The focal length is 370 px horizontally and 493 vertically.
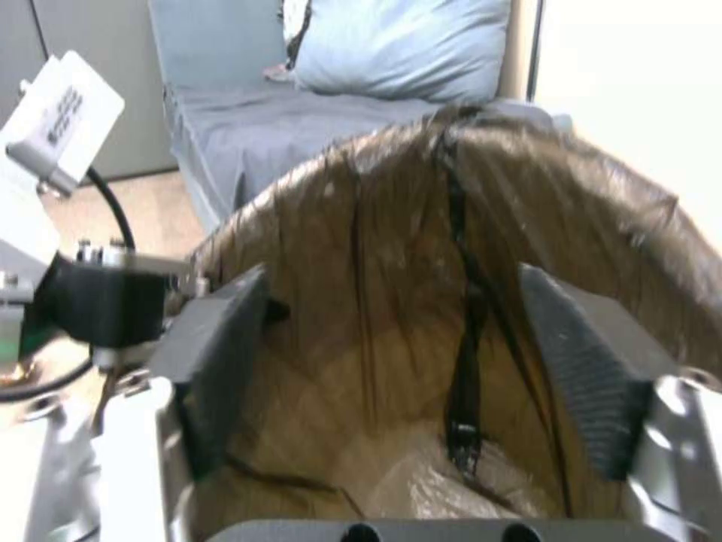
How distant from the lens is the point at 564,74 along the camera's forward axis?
83.7 centimetres

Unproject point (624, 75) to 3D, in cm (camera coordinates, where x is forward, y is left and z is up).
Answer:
(73.0, -53.9, 29.9)

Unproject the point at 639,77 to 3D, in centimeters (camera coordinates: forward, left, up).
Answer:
(70.8, -55.2, 28.7)

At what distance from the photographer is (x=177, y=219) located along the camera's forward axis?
48.46 inches

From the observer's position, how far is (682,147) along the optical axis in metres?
0.672

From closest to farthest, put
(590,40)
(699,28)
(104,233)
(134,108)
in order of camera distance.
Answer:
(699,28), (590,40), (104,233), (134,108)

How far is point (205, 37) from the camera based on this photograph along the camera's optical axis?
1.475 metres

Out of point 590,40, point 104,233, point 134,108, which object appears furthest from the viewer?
point 134,108

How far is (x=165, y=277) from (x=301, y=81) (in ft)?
3.540

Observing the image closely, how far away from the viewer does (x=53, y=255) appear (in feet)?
0.475

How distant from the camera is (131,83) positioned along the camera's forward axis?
1.496 meters

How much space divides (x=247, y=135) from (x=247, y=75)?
1.104 m

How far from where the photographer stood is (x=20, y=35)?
1247mm

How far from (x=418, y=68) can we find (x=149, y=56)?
1.230m

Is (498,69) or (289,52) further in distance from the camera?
(289,52)

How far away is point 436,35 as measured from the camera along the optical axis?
0.862m

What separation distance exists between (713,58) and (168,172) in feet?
5.908

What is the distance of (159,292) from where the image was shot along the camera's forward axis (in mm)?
163

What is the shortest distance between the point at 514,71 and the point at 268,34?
107.6 centimetres

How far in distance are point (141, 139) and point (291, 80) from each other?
69.6 centimetres

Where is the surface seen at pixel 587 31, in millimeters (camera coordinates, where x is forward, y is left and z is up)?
(771, -488, 386)

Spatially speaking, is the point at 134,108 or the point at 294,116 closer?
the point at 294,116

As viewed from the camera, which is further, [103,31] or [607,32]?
[103,31]
